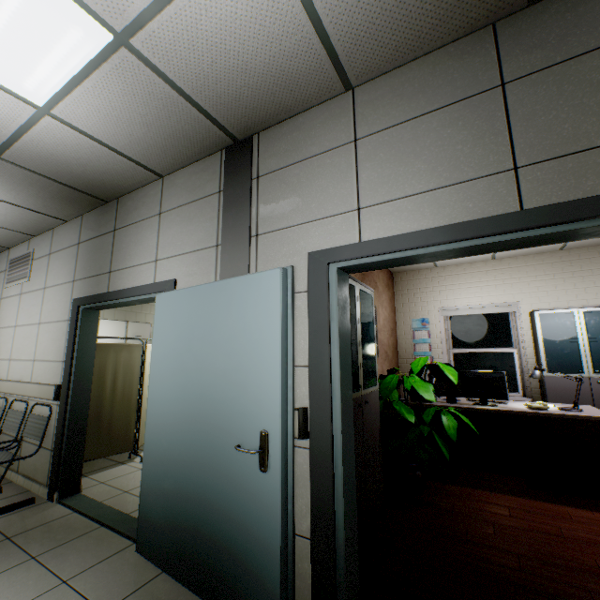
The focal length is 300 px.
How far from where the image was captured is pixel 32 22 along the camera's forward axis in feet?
5.30

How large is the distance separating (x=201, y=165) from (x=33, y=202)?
235 centimetres

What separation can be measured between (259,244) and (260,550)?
1916mm

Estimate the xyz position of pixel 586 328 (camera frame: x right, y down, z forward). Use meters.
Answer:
(4.38, 0.44, 4.59)

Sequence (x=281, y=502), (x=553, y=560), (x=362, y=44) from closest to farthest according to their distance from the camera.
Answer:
(x=281, y=502)
(x=362, y=44)
(x=553, y=560)

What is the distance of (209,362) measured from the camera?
83.7 inches

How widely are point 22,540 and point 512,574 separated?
3.83 meters

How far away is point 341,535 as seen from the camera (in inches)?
65.2

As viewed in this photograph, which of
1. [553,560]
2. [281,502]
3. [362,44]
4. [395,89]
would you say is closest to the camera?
[281,502]

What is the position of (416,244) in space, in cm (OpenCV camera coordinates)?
(65, -31, 166)

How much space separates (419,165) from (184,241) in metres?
2.03

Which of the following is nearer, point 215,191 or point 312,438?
point 312,438

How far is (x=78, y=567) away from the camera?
86.0 inches

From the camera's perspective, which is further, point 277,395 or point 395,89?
point 395,89

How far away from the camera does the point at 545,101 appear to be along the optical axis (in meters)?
1.48

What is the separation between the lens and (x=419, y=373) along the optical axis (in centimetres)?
386

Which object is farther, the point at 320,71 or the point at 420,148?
the point at 320,71

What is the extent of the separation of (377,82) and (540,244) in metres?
1.42

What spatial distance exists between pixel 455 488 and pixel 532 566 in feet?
4.16

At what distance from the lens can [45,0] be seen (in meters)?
1.52

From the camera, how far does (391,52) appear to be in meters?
1.80

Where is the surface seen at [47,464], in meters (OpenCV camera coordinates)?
(-2.85, 1.85, 3.38)

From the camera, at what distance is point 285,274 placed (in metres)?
1.88
